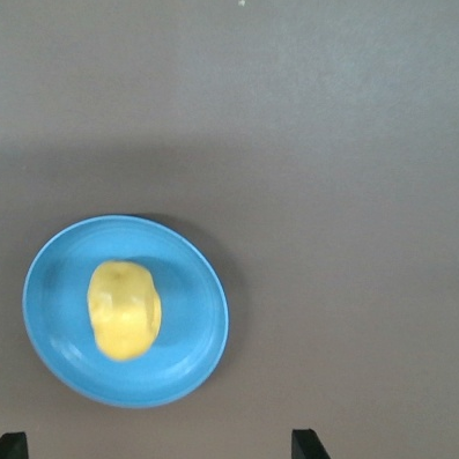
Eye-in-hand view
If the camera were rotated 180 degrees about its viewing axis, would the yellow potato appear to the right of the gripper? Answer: yes
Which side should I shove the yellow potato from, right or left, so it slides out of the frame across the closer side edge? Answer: right
